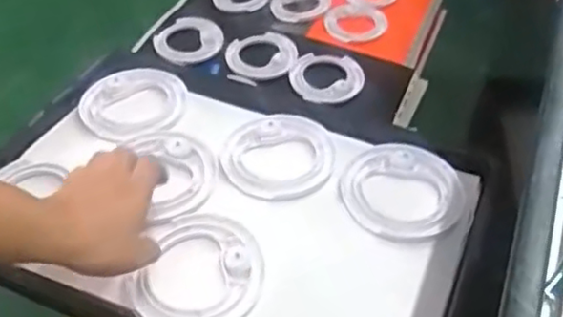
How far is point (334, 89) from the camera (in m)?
1.189
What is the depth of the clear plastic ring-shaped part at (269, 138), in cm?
74.9
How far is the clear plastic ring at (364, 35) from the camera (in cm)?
139.3
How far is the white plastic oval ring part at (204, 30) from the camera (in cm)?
129.1
